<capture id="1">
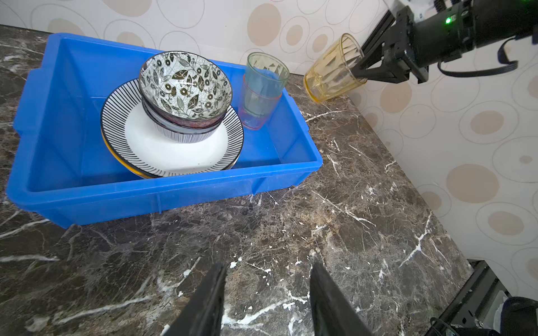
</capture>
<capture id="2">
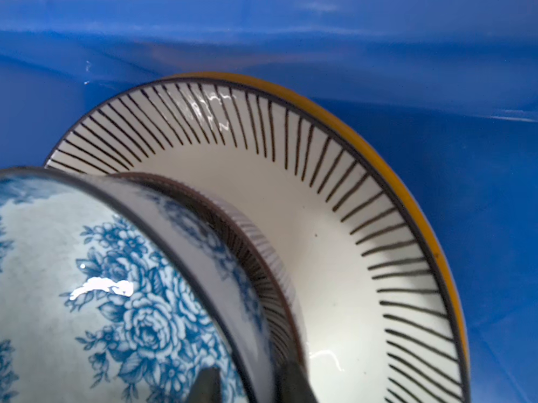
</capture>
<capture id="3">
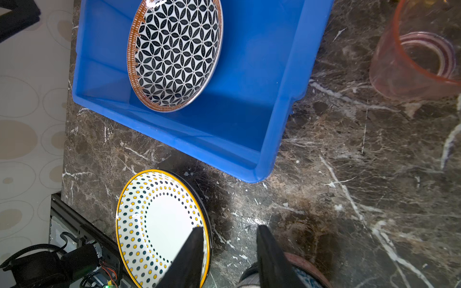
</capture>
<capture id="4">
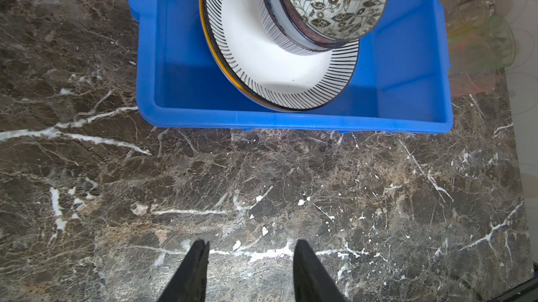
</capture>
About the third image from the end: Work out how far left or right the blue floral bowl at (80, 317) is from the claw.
Left by 2.4 inches

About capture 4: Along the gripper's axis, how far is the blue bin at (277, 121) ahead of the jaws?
4.3 inches

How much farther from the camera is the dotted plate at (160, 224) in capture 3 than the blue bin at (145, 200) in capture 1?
2.9 inches

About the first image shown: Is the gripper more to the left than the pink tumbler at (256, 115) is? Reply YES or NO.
NO

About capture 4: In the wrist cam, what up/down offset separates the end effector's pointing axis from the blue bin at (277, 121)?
Up by 0.5 inches

